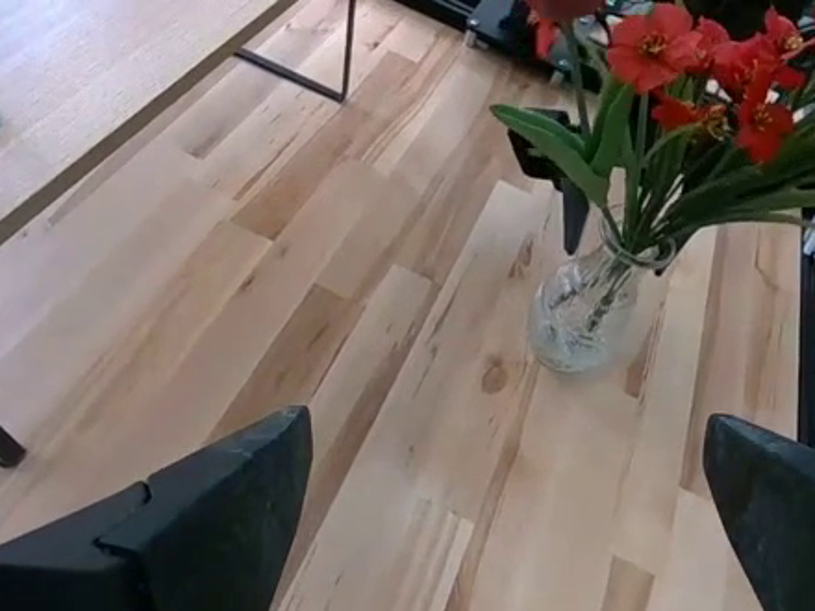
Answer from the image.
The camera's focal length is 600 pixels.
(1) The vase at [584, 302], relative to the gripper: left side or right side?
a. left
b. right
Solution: b
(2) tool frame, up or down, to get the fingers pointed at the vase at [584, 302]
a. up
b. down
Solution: b
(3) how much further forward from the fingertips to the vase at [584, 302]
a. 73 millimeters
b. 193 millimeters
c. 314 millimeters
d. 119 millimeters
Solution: c
